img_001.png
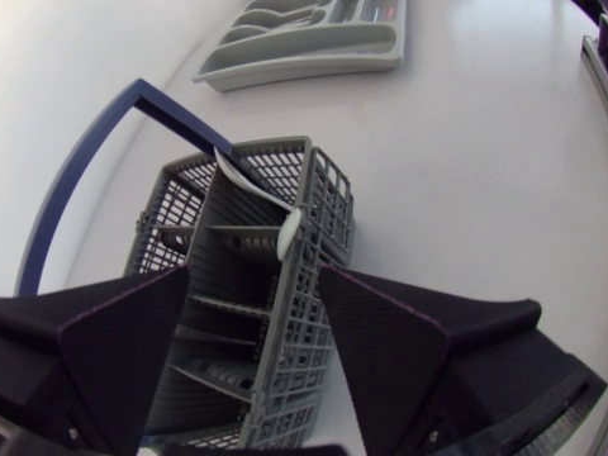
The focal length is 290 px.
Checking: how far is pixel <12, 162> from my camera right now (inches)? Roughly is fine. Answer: 13
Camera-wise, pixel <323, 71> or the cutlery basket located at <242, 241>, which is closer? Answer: cutlery basket located at <242, 241>
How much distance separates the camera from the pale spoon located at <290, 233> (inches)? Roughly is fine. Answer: 6
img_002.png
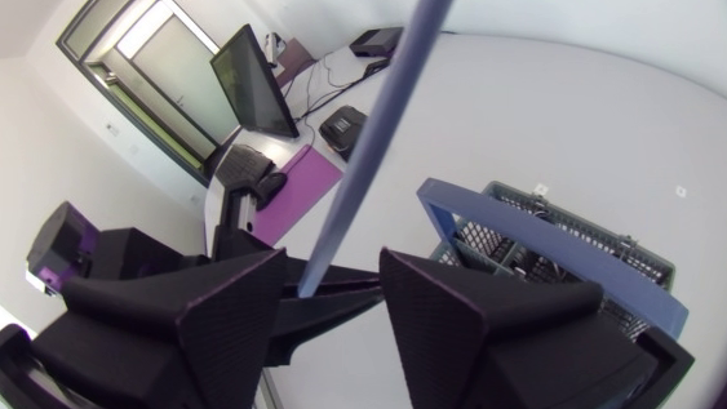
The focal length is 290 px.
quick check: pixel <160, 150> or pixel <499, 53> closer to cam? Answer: pixel <499, 53>
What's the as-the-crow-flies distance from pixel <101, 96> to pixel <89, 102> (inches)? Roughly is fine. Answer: 6
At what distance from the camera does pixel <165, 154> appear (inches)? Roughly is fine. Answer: 87
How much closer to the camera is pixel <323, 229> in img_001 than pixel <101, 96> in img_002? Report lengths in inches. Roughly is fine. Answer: 58
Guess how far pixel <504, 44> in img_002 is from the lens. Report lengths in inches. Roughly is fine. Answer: 23
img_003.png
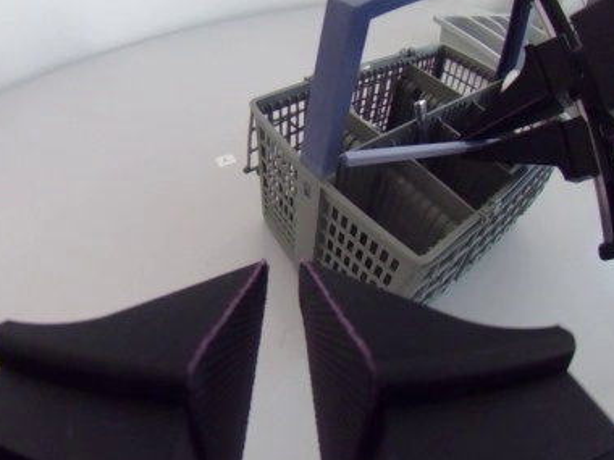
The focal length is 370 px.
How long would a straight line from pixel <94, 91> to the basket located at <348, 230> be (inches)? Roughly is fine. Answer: 18
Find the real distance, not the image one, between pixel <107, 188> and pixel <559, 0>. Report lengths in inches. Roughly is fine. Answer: 44
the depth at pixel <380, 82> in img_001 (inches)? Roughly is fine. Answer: 13
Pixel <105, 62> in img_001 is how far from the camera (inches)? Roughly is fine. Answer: 18
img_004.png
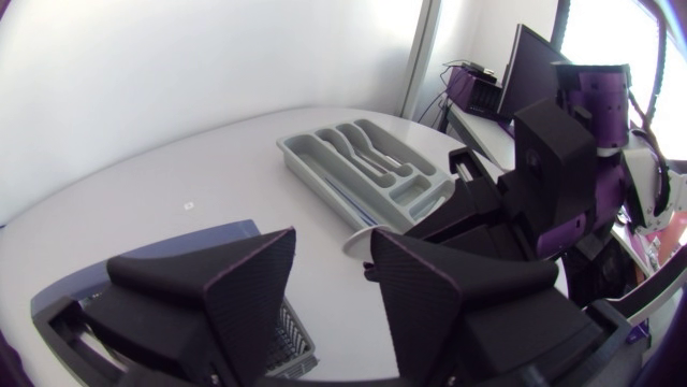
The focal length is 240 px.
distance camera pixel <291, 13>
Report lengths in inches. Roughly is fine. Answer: 23
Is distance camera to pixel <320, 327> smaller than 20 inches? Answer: yes
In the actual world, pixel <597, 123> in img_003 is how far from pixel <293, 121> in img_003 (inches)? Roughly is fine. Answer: 8
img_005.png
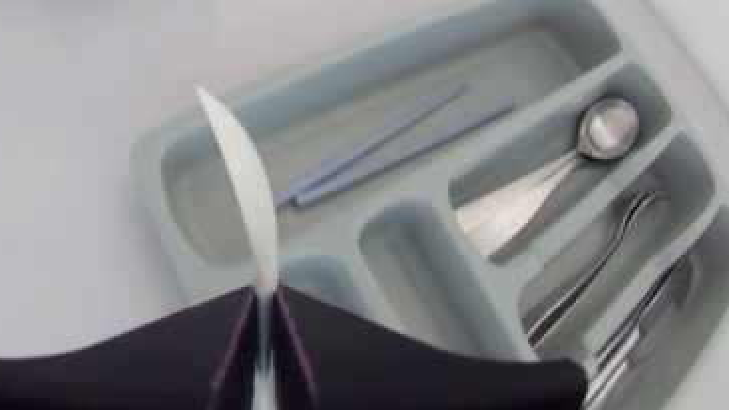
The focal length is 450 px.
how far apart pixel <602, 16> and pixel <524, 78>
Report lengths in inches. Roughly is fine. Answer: 3
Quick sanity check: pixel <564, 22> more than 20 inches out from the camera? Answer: no
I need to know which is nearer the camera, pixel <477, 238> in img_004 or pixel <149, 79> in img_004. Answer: pixel <477, 238> in img_004
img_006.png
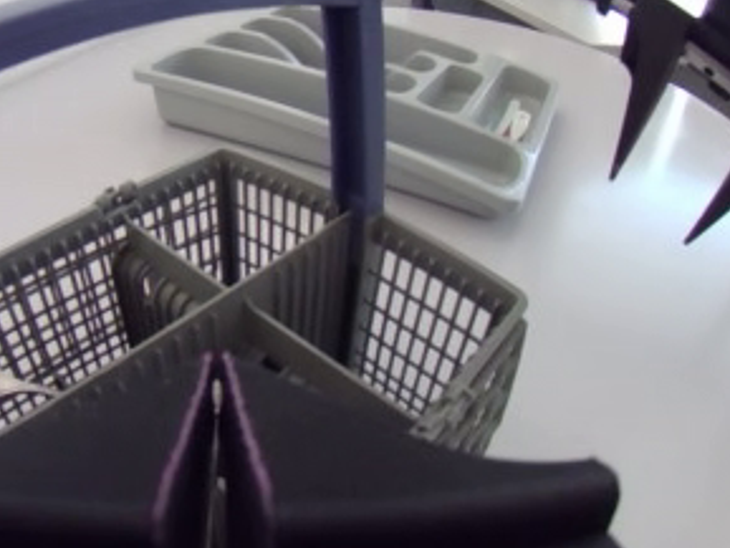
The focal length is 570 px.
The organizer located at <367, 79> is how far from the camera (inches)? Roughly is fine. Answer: 7
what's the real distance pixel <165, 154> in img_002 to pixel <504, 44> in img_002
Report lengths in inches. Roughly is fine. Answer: 107
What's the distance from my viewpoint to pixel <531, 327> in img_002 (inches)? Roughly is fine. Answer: 2
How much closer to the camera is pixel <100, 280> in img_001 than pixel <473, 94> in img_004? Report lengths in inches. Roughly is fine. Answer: 24
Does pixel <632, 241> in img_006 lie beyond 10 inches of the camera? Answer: yes
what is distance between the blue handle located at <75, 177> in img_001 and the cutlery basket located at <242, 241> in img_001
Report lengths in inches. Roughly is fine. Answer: 5
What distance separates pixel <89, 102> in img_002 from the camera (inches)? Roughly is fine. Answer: 63
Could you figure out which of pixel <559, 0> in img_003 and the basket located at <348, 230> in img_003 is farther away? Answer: pixel <559, 0> in img_003
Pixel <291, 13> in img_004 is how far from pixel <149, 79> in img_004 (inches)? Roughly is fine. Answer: 17
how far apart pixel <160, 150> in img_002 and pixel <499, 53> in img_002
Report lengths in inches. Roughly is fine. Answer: 106
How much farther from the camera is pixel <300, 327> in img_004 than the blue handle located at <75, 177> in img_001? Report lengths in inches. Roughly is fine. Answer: 3
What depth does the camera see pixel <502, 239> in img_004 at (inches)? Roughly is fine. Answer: 4
